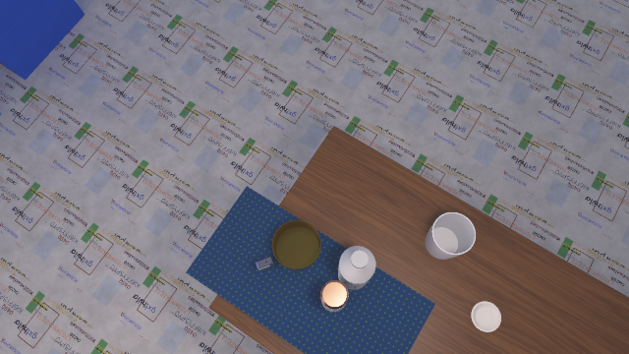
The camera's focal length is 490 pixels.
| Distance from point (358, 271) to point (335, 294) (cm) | 7 |
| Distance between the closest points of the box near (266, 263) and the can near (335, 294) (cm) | 12 |
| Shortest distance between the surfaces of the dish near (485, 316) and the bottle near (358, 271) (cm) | 22 |
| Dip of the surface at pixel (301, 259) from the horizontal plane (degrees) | 0 |
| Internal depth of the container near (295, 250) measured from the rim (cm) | 4 |
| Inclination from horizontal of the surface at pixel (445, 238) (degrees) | 0 |
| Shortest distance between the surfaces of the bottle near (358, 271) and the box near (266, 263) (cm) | 14 |
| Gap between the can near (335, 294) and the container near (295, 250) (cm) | 6 |
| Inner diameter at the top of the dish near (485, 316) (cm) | 5 |
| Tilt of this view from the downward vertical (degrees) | 18 |
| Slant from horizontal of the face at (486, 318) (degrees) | 0 |
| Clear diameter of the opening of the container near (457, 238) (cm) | 8 |
